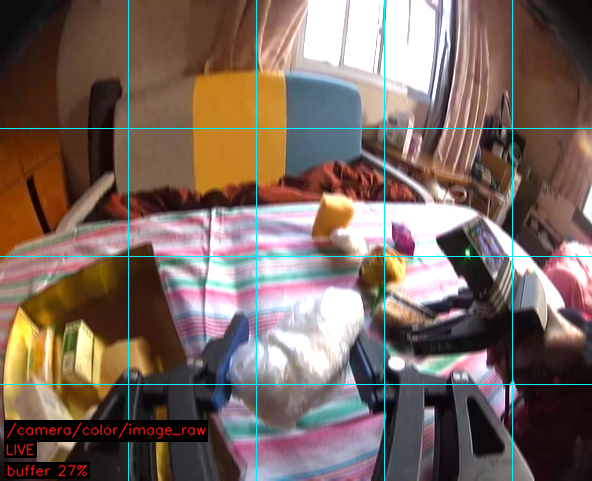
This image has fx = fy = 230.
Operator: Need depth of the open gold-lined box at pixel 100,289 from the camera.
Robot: 9.1 in
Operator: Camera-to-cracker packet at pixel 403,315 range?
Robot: 9.5 in
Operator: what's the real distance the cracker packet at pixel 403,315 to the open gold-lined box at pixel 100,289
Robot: 15.8 in
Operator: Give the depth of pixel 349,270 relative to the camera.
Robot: 12.9 in
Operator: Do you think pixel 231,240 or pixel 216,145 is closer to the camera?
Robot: pixel 231,240
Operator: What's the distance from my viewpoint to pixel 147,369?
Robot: 5.9 in
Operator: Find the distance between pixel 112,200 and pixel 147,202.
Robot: 3.7 in
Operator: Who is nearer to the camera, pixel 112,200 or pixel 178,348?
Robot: pixel 178,348
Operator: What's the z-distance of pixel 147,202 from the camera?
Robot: 18.3 in
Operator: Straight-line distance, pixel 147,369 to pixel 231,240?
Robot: 9.7 in
